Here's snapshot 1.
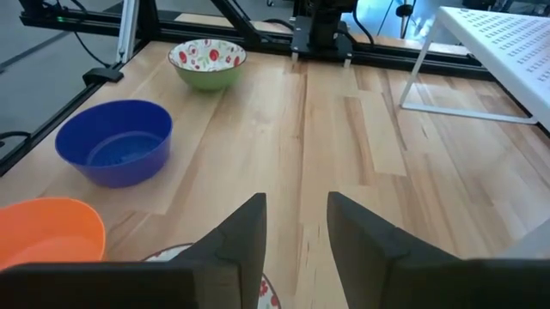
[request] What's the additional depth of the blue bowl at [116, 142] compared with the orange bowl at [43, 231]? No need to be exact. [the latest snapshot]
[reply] Approximately 4 inches.
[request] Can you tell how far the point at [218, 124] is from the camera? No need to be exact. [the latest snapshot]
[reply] Approximately 16 inches.
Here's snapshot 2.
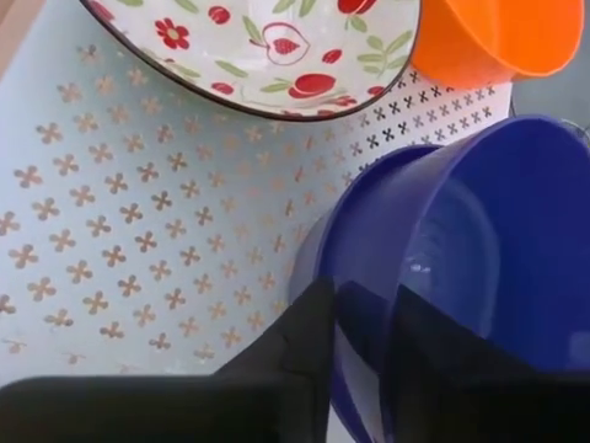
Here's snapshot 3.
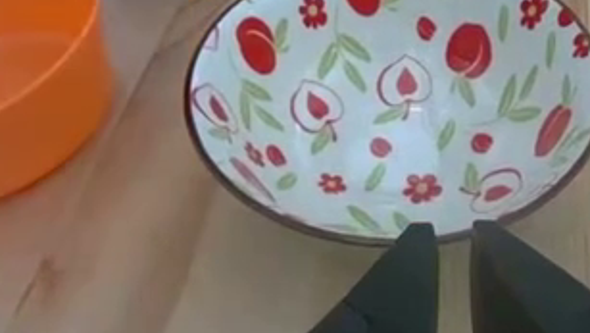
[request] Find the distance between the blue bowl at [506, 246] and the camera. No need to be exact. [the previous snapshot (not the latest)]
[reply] Approximately 6 inches.
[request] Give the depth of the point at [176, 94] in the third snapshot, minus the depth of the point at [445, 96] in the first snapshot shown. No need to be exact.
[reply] -9 inches.
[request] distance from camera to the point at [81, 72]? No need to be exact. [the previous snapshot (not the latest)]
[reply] Approximately 6 inches.
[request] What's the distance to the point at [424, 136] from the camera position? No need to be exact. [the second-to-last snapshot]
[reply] Approximately 8 inches.
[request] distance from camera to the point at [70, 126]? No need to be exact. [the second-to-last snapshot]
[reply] Approximately 6 inches.
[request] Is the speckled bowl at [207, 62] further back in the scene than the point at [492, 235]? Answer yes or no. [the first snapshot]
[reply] Yes.
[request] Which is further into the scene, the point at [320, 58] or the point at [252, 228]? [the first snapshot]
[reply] The point at [320, 58].
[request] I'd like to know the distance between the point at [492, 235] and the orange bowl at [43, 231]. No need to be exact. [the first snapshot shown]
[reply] Approximately 18 inches.
